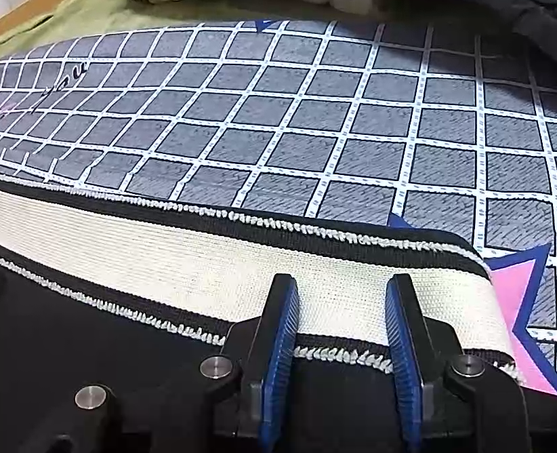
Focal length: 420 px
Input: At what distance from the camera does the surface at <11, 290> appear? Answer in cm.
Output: 16.4cm
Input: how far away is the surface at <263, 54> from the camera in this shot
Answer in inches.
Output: 13.0in
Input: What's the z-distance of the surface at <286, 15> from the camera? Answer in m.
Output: 0.396m
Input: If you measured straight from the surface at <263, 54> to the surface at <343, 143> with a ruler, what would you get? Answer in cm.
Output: 13.4cm
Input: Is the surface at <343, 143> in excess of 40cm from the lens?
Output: no
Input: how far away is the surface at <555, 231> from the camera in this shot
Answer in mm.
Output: 175mm
